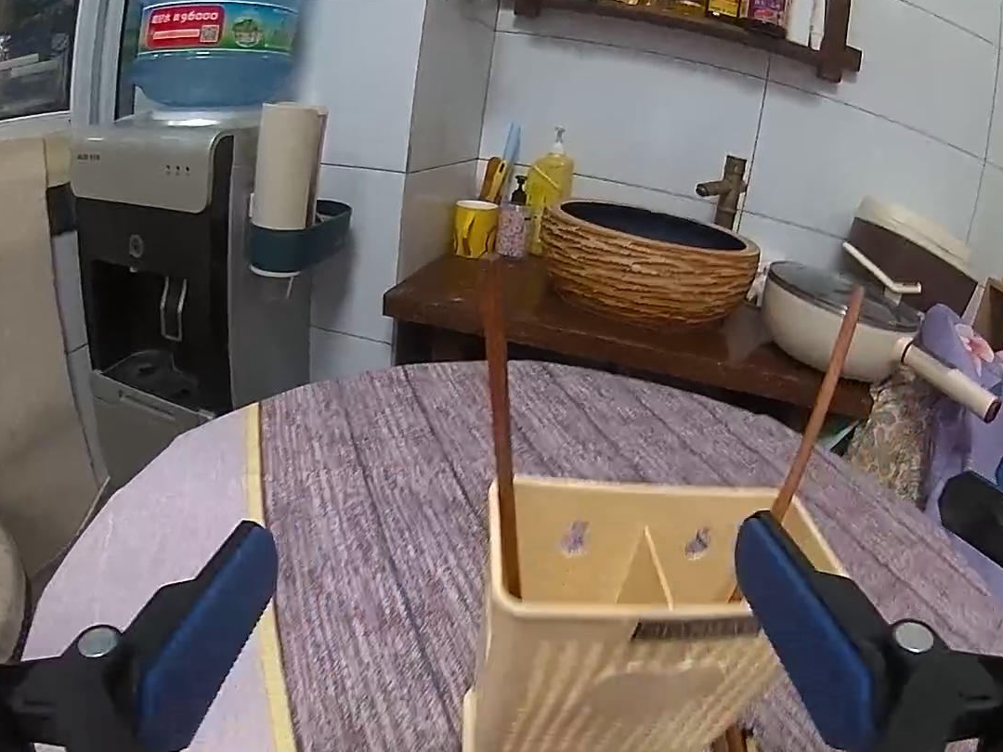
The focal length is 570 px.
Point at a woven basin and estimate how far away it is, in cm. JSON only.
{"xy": [650, 264], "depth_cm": 79.5}
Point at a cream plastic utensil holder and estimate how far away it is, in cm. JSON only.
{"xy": [618, 673], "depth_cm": 18.5}
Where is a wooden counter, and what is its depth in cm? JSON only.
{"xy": [595, 329], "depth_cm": 84.6}
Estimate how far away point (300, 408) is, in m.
0.525
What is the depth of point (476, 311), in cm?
85.6
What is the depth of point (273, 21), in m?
0.664
